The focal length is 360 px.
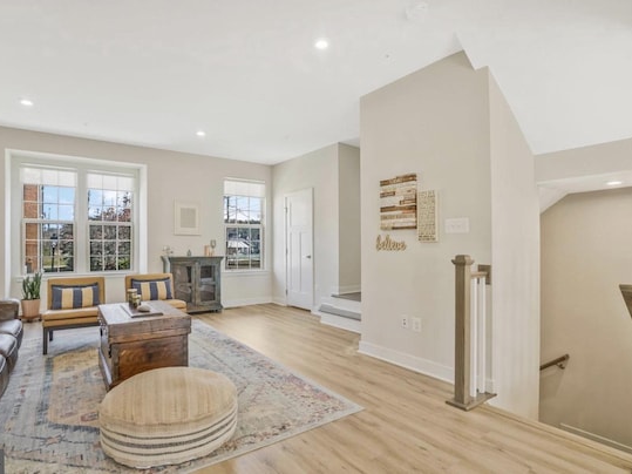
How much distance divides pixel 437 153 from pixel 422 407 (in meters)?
2.12

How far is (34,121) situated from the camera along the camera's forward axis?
15.5ft

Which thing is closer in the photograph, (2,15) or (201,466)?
(201,466)

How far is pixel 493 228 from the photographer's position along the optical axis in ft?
9.73

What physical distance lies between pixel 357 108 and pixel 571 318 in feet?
11.8

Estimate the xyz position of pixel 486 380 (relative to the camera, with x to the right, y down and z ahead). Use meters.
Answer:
(1.34, 1.13, 2.92)

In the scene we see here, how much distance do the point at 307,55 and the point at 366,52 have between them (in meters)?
0.50

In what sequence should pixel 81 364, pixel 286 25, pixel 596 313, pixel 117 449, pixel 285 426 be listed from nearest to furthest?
pixel 117 449 < pixel 285 426 < pixel 286 25 < pixel 81 364 < pixel 596 313

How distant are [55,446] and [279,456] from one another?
128 centimetres

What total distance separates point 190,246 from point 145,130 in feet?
7.06

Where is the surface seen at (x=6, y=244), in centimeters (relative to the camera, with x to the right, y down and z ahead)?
(-434, 11, 494)

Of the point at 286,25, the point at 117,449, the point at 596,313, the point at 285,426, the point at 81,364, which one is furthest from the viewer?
the point at 596,313

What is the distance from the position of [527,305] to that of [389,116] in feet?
7.39

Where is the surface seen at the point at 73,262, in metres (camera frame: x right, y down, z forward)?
(-3.89, 0.40, 5.68)

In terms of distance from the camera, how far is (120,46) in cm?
298

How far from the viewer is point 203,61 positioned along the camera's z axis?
129 inches

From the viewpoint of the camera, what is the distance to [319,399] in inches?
107

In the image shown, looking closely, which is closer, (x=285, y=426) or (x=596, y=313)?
(x=285, y=426)

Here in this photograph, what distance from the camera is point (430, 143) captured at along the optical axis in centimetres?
338

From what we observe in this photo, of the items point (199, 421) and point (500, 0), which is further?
point (500, 0)

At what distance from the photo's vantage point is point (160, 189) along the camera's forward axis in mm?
6156

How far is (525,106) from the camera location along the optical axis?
316 centimetres

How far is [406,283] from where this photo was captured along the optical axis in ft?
11.6
